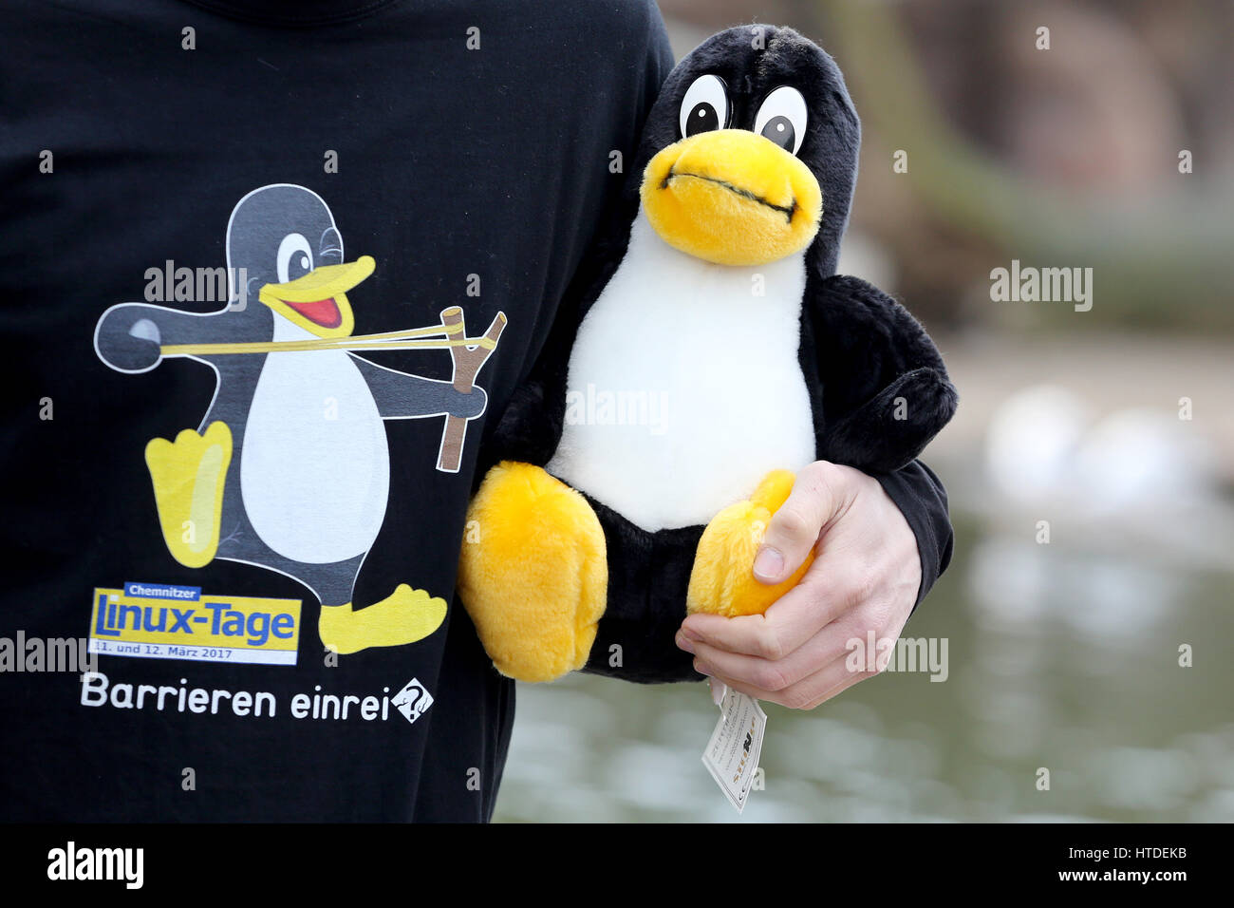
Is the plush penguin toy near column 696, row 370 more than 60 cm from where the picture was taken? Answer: Yes
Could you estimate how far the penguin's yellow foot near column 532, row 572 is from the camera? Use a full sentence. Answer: Along the camera's viewing axis, the penguin's yellow foot near column 532, row 572 is 88.8 cm out.
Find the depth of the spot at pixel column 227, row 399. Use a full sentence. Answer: In camera coordinates, the spot at pixel column 227, row 399 has a depth of 87.4 cm.
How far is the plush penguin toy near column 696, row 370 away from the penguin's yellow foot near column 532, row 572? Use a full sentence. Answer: A string stretched from the plush penguin toy near column 696, row 370 to the penguin's yellow foot near column 532, row 572 would measure 13.1 cm.
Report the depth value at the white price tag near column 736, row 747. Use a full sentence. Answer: The white price tag near column 736, row 747 lies at roughly 94.0 cm from the camera.
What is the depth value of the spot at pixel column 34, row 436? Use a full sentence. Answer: The spot at pixel column 34, row 436 has a depth from the camera of 86.1 cm.
